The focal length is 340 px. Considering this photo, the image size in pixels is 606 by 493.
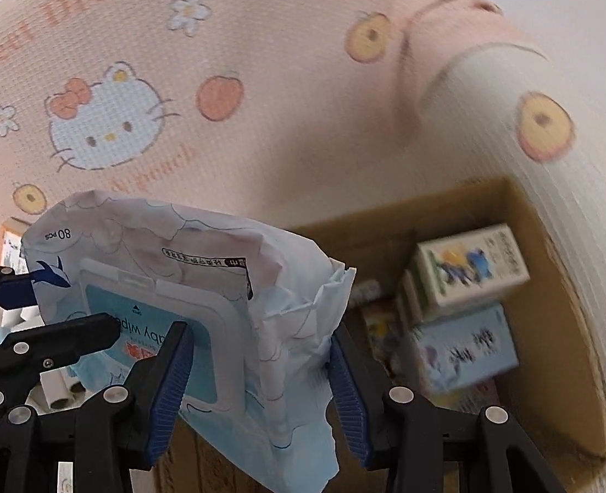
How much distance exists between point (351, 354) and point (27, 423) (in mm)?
92

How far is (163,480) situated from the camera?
0.18 metres

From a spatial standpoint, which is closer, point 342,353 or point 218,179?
point 342,353

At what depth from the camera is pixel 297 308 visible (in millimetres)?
100

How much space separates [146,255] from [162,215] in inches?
0.70

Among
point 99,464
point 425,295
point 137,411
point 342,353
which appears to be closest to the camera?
point 99,464

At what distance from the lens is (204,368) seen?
0.393ft

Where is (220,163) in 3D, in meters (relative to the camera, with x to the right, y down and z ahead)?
(-0.125, -0.128, 0.497)

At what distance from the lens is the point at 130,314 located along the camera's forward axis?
0.422 feet

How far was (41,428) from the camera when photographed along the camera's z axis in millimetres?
55

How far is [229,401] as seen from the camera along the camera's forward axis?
0.12 meters

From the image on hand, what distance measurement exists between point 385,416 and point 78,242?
136 mm

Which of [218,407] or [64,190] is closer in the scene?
[218,407]

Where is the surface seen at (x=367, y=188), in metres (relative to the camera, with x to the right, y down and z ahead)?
(0.092, -0.080, 0.465)

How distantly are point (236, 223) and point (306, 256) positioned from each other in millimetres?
24

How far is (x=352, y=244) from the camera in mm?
263

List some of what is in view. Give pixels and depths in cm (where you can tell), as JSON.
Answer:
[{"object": "pale blue carton", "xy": [462, 354]}, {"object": "green-and-white carton", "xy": [467, 266], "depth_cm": 23.2}, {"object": "pack", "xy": [198, 277], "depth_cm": 10.8}, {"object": "open cardboard box", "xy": [550, 258]}]

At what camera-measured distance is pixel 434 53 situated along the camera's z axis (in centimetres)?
28.0
